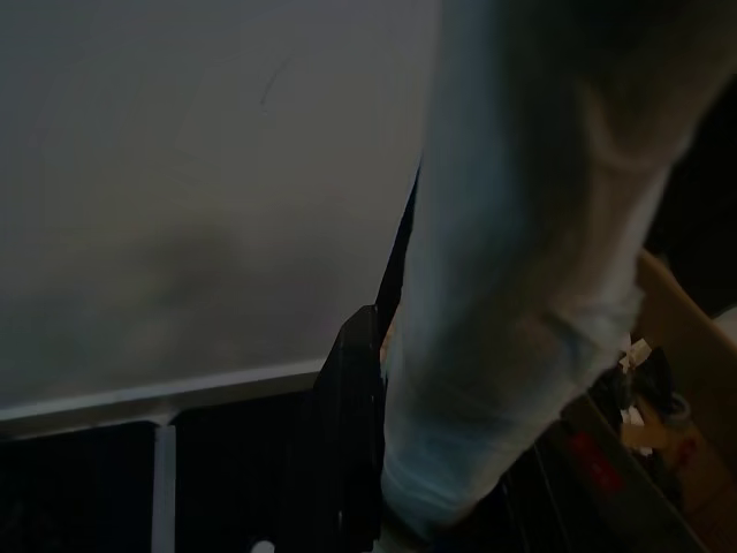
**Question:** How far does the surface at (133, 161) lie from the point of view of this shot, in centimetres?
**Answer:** 38.1 cm.

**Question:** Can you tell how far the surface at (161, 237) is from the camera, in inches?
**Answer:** 18.2 in.

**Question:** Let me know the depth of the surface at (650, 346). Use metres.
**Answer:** 1.006 m.

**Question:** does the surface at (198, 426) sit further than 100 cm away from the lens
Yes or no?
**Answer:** No.

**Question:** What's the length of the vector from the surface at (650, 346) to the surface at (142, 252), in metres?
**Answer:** 0.998 m.

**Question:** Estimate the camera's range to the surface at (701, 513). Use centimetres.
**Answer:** 86.7 cm.

